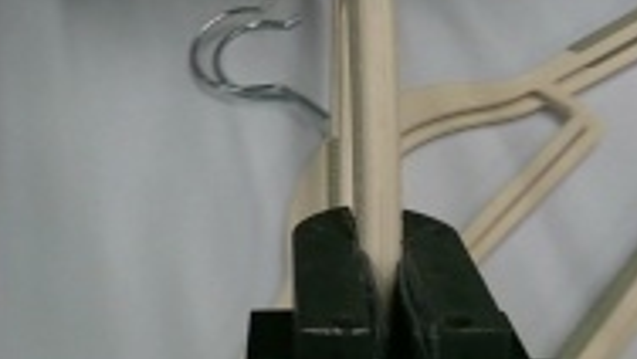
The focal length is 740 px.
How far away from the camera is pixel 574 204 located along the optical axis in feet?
0.925

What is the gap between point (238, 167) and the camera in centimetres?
28.7

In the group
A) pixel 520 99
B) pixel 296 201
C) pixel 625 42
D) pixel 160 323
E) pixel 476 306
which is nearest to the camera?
pixel 476 306

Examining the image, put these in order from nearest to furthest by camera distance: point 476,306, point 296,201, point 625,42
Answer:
point 476,306
point 296,201
point 625,42

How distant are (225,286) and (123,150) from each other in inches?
2.98

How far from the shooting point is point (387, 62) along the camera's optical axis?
9.6cm

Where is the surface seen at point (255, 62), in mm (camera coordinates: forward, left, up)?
(325, 28, 51)

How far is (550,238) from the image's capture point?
27.2 centimetres

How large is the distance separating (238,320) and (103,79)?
131 mm

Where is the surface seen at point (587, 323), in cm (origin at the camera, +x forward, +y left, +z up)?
(24.8, -9.1, -4.9)

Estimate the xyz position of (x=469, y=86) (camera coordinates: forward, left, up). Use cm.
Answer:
(31.1, -6.3, 3.8)

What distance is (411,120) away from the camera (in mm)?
298

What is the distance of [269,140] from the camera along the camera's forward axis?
0.297m

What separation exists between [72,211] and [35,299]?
38mm

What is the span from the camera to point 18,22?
0.336 metres

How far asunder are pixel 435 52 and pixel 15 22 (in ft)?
0.625

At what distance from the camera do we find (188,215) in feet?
0.895

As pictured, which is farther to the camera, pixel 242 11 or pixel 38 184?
pixel 242 11

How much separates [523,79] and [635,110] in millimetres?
49

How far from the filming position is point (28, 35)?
331 mm

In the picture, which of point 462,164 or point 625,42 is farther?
point 625,42

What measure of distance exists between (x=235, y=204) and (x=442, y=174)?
8.1cm

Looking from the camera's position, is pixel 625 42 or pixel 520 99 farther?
pixel 625 42
